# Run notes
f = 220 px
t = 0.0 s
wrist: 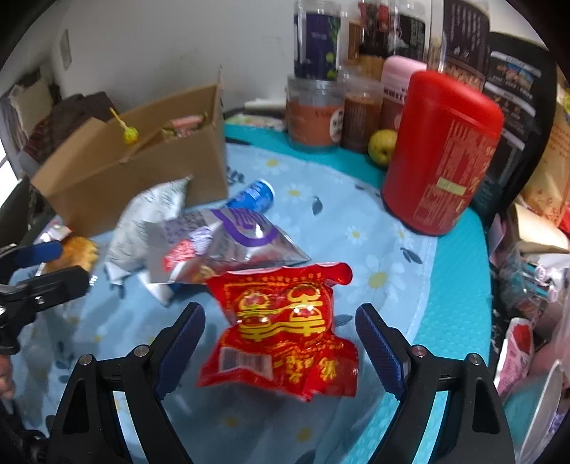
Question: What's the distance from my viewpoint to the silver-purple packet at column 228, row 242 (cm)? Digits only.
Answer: 13.3

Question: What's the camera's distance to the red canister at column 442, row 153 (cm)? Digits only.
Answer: 13.0

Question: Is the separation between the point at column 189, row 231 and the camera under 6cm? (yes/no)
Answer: no

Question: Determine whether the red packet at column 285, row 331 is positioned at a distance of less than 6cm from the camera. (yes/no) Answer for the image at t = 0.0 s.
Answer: no

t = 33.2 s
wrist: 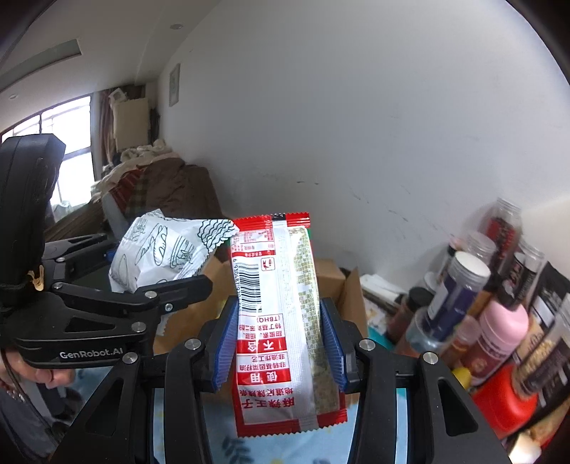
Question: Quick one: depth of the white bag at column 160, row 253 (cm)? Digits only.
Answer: 11.5

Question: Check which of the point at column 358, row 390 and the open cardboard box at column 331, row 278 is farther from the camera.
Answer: open cardboard box at column 331, row 278

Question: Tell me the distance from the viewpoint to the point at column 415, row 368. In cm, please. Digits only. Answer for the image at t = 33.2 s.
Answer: 6.3

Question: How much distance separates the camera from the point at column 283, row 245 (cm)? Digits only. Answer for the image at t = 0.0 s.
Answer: 16.2

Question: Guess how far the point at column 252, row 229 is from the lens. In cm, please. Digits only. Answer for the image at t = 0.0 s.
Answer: 14.7

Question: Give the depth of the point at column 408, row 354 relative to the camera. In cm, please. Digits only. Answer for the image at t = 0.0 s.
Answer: 6.7

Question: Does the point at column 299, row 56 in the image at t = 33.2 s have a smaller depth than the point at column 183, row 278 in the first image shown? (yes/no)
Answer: no

